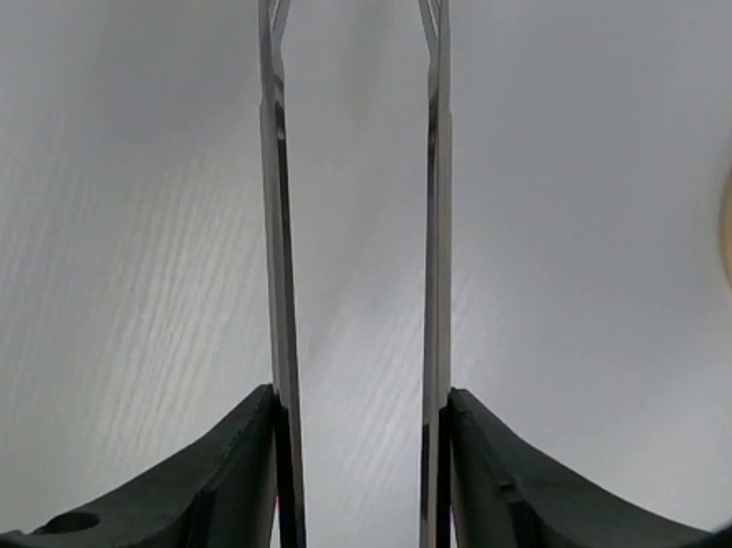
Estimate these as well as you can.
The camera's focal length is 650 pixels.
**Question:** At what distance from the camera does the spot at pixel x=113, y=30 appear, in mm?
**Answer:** 241 mm.

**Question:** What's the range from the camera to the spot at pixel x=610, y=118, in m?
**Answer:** 0.250 m.

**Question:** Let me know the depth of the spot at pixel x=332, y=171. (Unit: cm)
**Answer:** 25.0 cm.

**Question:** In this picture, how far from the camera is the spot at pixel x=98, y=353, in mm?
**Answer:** 260 mm.

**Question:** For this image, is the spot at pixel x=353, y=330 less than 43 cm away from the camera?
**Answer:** Yes.

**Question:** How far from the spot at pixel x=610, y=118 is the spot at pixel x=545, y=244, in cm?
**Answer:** 5.3 cm.

